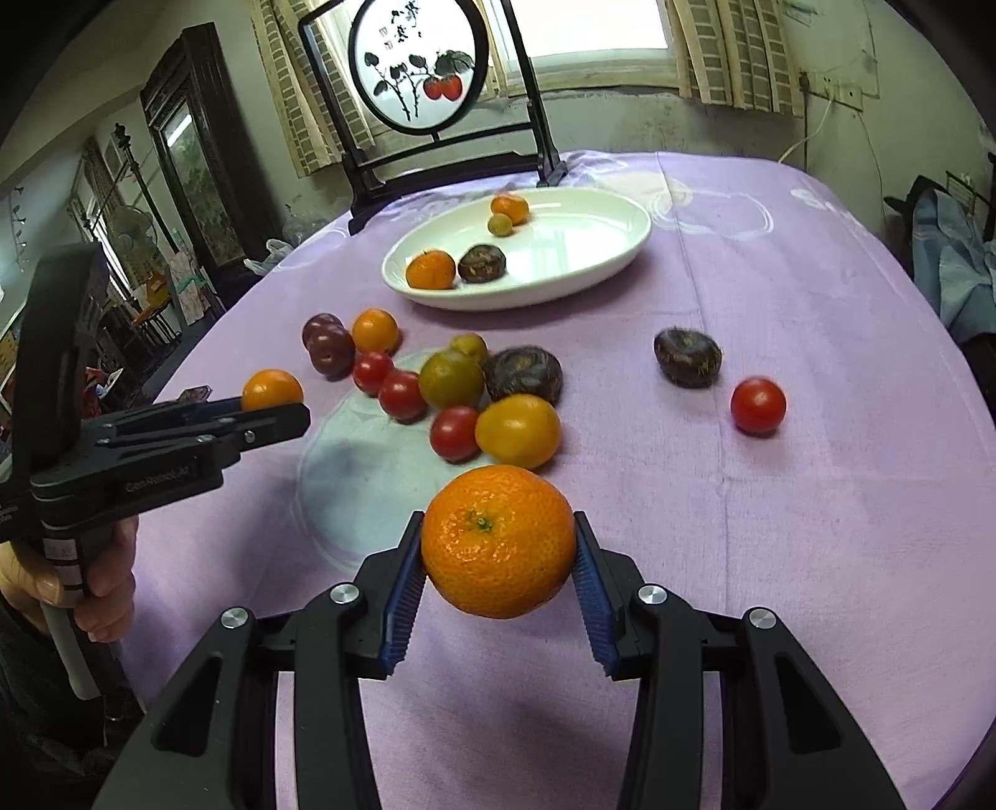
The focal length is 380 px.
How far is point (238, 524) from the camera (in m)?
0.216
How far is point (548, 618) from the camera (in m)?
0.142
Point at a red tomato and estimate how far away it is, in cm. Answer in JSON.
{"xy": [757, 405], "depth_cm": 15.8}
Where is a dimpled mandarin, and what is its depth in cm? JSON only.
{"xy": [498, 541], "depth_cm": 9.1}
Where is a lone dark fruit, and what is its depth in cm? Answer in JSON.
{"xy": [688, 356], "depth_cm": 19.3}
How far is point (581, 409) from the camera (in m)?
0.211
